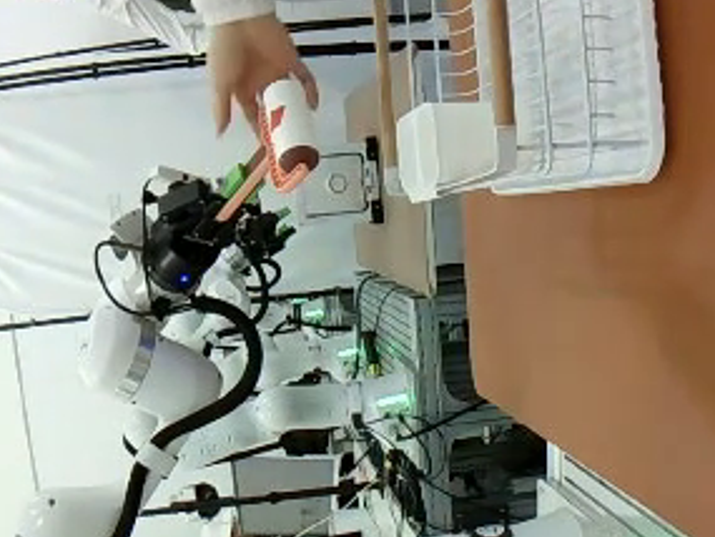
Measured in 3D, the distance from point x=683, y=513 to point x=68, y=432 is 3.330 metres.
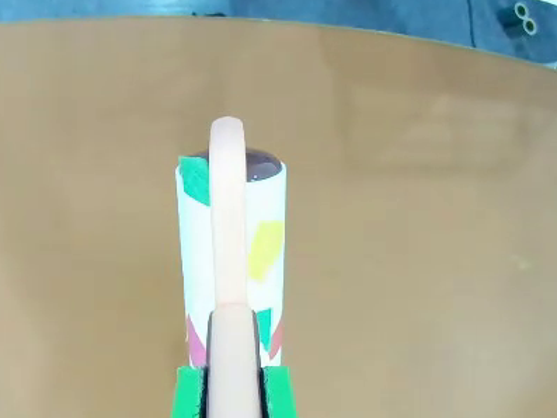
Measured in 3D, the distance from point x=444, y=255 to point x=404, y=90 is 0.165 metres.
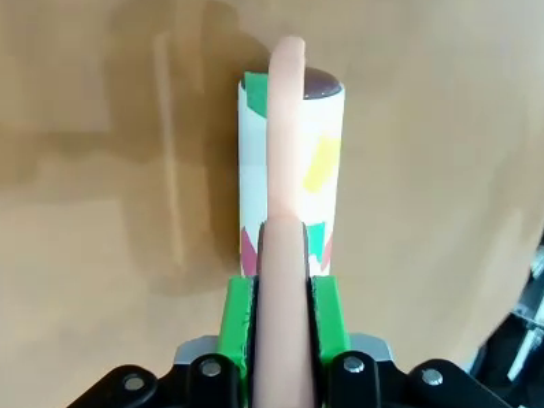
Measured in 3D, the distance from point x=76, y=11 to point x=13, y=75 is 0.029 metres.
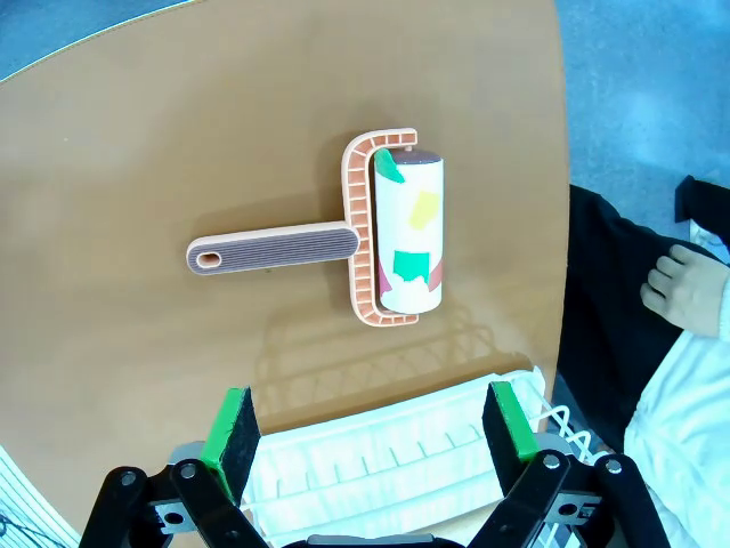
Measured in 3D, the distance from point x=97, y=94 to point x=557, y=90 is 0.333 metres.
